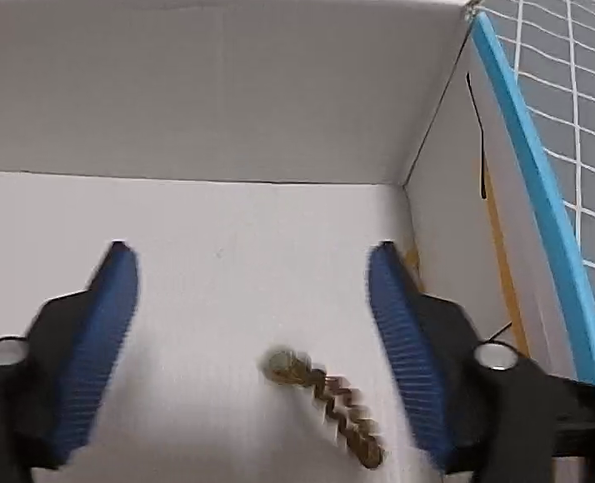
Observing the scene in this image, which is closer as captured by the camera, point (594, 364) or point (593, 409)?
point (593, 409)

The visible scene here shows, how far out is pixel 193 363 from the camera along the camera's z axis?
0.22m

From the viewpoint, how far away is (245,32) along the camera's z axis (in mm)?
179

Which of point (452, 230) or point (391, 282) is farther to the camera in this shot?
point (452, 230)

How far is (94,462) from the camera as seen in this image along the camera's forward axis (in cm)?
19.2

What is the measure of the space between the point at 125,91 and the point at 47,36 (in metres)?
0.04

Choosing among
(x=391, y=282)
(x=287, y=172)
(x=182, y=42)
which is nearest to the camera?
(x=391, y=282)

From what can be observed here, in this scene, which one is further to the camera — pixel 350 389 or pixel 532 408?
pixel 350 389

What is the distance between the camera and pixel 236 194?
0.853ft

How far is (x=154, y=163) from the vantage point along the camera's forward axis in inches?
9.72

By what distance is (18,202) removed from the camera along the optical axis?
0.797ft

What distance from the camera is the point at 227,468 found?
0.20 meters

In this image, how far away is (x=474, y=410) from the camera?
75 mm

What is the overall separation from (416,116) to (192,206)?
11.7 centimetres

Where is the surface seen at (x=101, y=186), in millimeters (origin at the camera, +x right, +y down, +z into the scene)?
(-102, -26, 254)

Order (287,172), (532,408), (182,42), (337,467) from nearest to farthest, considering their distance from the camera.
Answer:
1. (532,408)
2. (182,42)
3. (337,467)
4. (287,172)

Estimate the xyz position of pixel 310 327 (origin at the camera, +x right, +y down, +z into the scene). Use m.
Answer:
(0.006, 0.039, 0.231)

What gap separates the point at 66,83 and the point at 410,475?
223 millimetres

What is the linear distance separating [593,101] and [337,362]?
0.896 feet

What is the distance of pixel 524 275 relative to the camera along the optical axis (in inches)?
5.77

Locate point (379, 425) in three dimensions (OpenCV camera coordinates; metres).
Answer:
(0.036, 0.081, 0.211)

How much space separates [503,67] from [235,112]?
115 mm

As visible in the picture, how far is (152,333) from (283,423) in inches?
2.73
